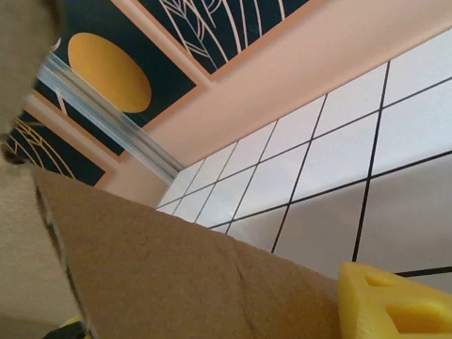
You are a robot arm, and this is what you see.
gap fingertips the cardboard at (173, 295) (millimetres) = 41
